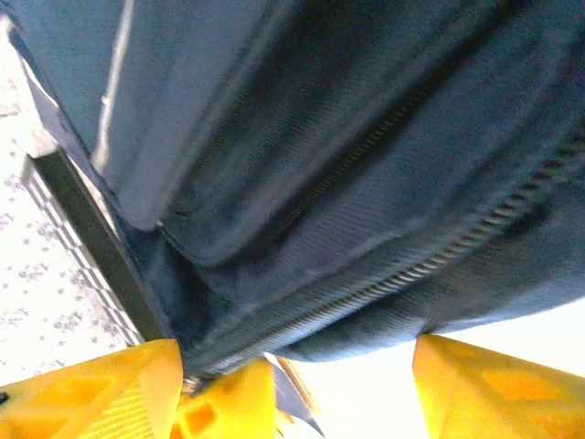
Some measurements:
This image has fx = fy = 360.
[request] Point (x=389, y=38) or point (x=26, y=91): which one is nearer the camera?
[reply] point (x=389, y=38)
[request] From this vantage point, how far off is point (x=129, y=372)?
[reply] 2.8 in
[request] Looking at this photo, what's the depth of point (x=406, y=69)?
[reply] 3.1 in
[request] How long would a straight line from point (x=389, y=38) to point (x=136, y=361) be?
[reply] 3.6 in
[request] How far does the camera sit from point (x=531, y=268)?
[reply] 2.9 in
[request] Quick one: depth of point (x=542, y=397)?
[reply] 2.6 in
